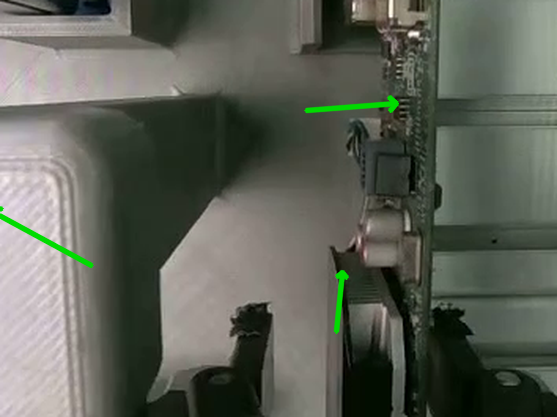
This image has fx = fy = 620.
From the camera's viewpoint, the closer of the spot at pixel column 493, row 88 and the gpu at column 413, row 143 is the gpu at column 413, row 143.
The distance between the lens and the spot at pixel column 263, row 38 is 18 centimeters.
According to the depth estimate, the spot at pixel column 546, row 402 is 10 centimeters from the camera.
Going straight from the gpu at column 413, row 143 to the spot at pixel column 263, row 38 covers 8 centimeters.
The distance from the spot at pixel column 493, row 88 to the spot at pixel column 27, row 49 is 14 centimeters.
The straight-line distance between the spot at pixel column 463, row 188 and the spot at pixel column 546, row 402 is 10 centimeters.
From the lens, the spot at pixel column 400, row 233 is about 12 centimeters away.
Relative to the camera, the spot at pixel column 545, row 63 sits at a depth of 18 centimeters.
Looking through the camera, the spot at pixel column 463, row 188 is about 19 centimeters away.
